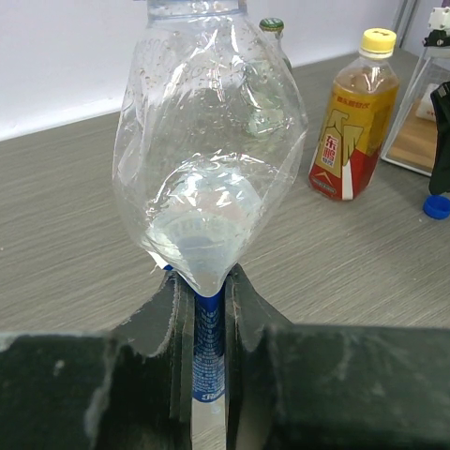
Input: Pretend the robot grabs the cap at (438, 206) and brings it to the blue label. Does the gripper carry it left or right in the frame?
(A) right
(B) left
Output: (B) left
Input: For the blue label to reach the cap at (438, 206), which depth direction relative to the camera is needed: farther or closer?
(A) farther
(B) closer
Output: (A) farther
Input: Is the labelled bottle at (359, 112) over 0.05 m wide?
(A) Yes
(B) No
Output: (A) Yes
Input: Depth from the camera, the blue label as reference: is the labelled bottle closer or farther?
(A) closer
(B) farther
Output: (B) farther
